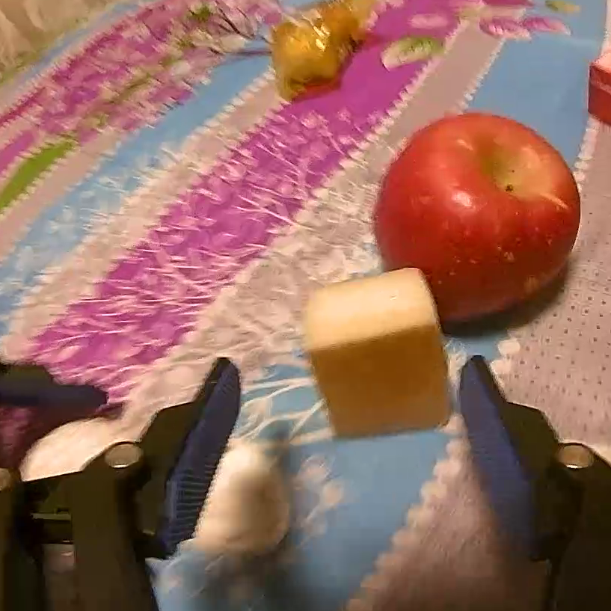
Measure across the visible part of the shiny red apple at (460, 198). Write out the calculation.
Actual size ≈ 6.7 cm
Edge pixels: (404, 145), (552, 285)
Size in pixels = √((552 − 404)² + (285 − 145)²) = 204 px
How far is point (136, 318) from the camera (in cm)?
19.1
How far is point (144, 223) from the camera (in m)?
0.234
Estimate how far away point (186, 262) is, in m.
0.208
